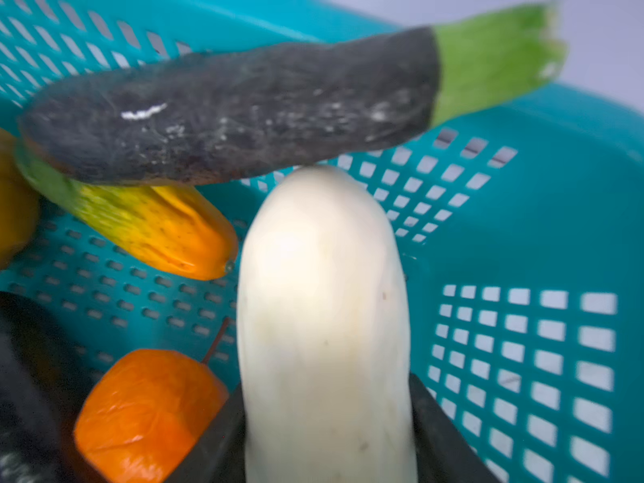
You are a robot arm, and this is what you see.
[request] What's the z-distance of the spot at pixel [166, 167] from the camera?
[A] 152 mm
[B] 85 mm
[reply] B
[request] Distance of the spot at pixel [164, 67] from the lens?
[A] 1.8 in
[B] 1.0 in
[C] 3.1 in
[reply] C
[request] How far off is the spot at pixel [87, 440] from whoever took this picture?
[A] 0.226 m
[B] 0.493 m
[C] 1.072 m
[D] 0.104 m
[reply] D
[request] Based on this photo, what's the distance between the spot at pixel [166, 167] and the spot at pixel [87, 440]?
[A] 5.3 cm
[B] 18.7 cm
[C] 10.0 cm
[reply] C
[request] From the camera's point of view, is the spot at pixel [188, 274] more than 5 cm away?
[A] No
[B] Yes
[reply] B
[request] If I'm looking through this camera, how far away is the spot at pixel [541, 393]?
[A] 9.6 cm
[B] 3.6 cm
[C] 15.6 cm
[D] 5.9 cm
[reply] A
